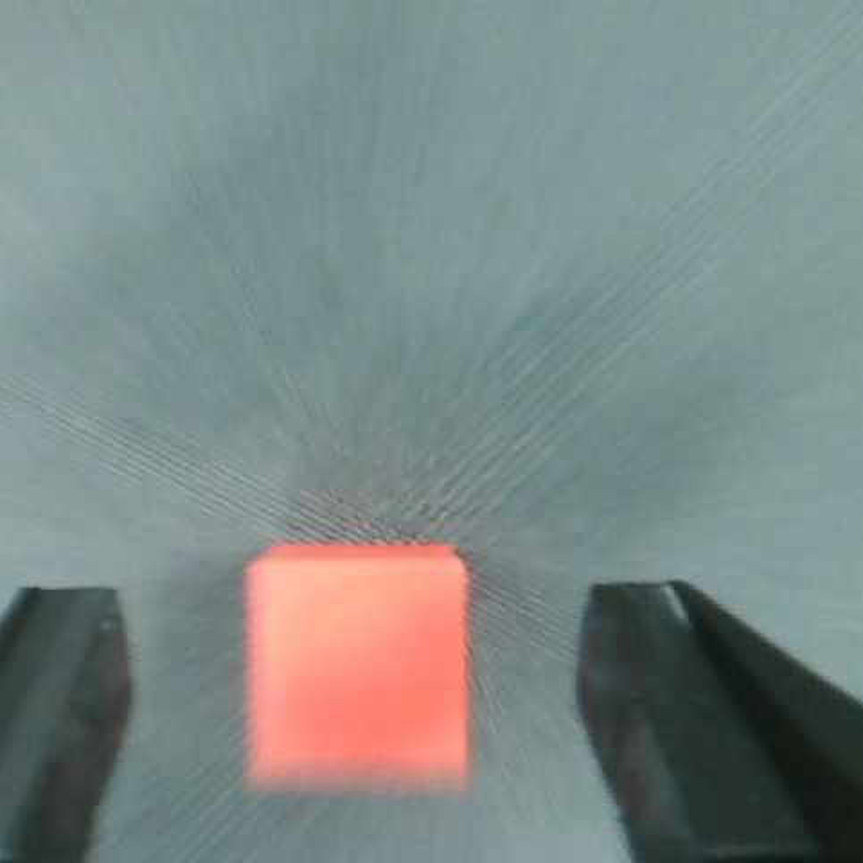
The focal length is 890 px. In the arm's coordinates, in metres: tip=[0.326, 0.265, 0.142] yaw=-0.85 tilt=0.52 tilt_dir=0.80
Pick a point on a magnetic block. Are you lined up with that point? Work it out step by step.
Magnetic block: pixel (356, 628)
Going straight down, the gripper lands at: (349, 598)
Gap right in the picture ≈ 0.002 m
Gap up in the picture ≈ -0.006 m
Picture right, in the arm's axes = (cos(yaw), sin(yaw)) = (cos(-0.85), sin(-0.85)) = (0.660, -0.751)
Picture up, in the arm's axes = (-sin(yaw), cos(yaw)) = (0.751, 0.660)
Move = gap right × picture right + gap up × picture up = 0.002 × (0.660, -0.751) + (-0.006) × (0.751, 0.660) = (-0.003, -0.005) m
Target = tip + move = (0.326, 0.265) + (-0.003, -0.005) = (0.323, 0.260) m
Length of the move = √((-0.003)² + (-0.005)²) = 0.006 m
Lined up (within 0.02 m)? 0.006 < 0.02, so yes
